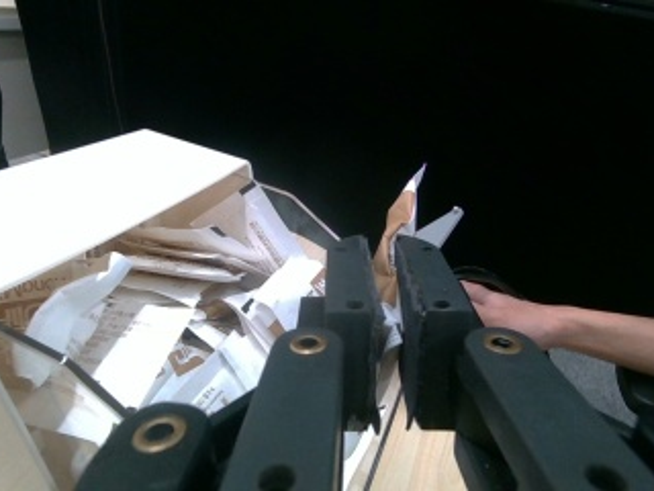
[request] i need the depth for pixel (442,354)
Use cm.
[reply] 7.7 centimetres.
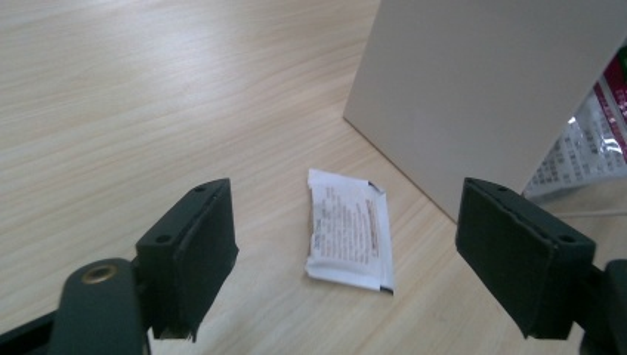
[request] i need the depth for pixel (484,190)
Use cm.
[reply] 8.8 centimetres.
